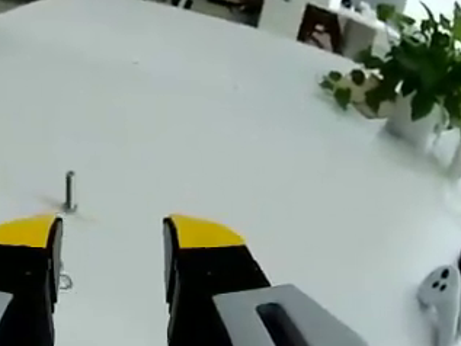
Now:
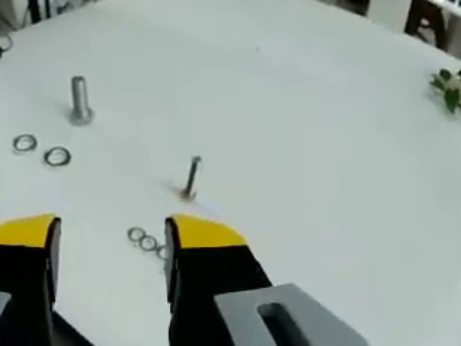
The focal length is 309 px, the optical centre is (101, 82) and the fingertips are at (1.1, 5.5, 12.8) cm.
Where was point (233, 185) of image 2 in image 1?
[114, 194]
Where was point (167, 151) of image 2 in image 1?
[48, 167]
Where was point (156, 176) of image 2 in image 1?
[37, 192]
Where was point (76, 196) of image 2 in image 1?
out of view
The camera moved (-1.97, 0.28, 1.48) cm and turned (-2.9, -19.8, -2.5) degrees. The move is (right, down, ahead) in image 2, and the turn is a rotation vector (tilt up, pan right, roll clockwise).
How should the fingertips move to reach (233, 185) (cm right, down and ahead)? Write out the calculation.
Match in image 1: (114, 194)
Lens distortion: too large to triangulate
Depth ≈ 31.0 cm
Right of the camera ≈ 14.8 cm
Down from the camera ≈ 11.6 cm
Offset = (right, down, depth) - fingertips = (14.8, 11.6, 31.0) - (1.1, 5.5, 12.8) = (13.7, 6.1, 18.2) cm
Between the fingers? no
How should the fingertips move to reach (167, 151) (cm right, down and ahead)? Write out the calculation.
Match in image 1: (48, 167)
Lens distortion: too large to triangulate
Depth ≈ 36.6 cm
Right of the camera ≈ 8.2 cm
Down from the camera ≈ 8.6 cm
Offset = (right, down, depth) - fingertips = (8.2, 8.6, 36.6) - (1.1, 5.5, 12.8) = (7.1, 3.1, 23.8) cm
Between the fingers? no
